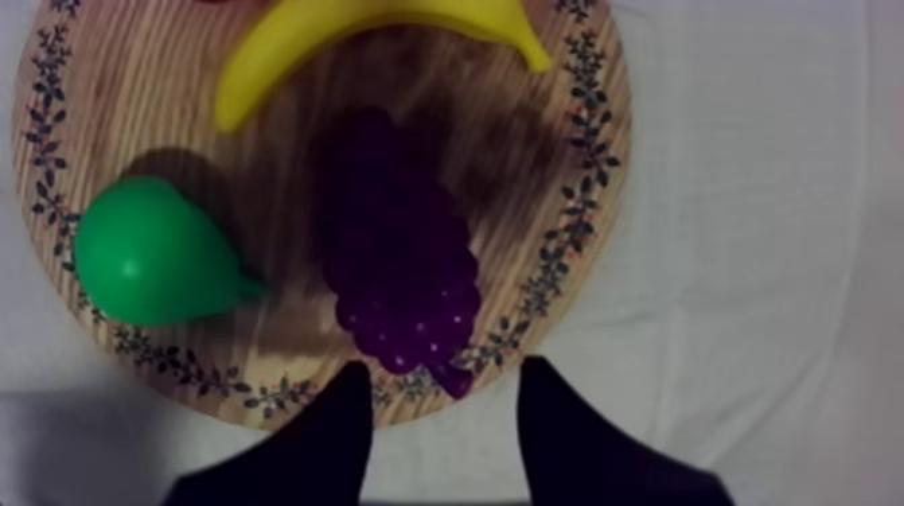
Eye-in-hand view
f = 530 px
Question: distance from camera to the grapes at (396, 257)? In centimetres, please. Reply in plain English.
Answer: Relative to the camera, the grapes at (396, 257) sits at a depth of 20 cm.

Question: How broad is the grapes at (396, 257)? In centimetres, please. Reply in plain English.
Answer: The grapes at (396, 257) measures 6 cm across.

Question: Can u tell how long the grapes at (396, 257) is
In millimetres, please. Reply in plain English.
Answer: The physical length of the grapes at (396, 257) comes to roughly 112 mm.

